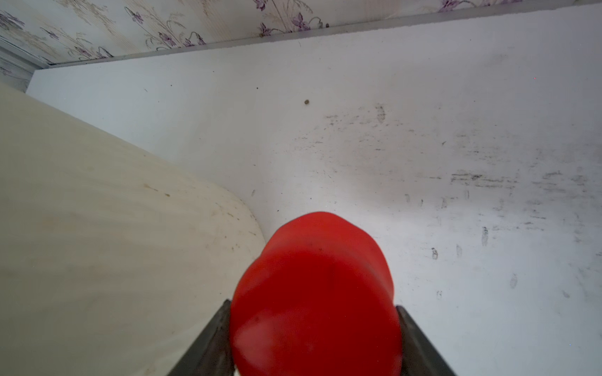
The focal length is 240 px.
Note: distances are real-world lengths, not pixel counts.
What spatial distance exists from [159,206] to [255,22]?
298 mm

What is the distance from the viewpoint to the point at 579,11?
0.186 m

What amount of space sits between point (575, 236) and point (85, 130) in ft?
1.035

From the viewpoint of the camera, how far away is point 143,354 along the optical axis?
0.364 feet

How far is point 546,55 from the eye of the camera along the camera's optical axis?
0.188m

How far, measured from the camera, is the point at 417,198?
202mm

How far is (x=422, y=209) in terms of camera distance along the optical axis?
0.199 m

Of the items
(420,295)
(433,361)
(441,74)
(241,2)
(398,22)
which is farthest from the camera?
(241,2)

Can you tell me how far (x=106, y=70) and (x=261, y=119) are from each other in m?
0.358

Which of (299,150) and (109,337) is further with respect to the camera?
(299,150)

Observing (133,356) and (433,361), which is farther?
(133,356)

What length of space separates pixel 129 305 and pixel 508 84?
11.77 inches

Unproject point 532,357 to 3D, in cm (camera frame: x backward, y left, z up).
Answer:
(-15.3, -15.8, -10.8)

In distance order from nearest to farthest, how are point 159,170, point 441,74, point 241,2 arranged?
point 159,170
point 441,74
point 241,2

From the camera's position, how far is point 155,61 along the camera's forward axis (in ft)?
1.291

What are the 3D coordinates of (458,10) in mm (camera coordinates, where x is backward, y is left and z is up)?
(-243, -170, 179)

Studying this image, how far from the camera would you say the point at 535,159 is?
176 mm

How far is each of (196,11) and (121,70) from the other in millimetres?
182

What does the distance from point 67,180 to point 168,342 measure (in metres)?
0.083

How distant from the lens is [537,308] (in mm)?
157

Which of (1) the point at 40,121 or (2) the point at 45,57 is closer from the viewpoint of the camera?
(1) the point at 40,121

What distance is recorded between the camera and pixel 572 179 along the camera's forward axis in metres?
0.164

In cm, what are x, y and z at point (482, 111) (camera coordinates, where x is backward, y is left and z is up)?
(-19.8, -15.9, 6.3)
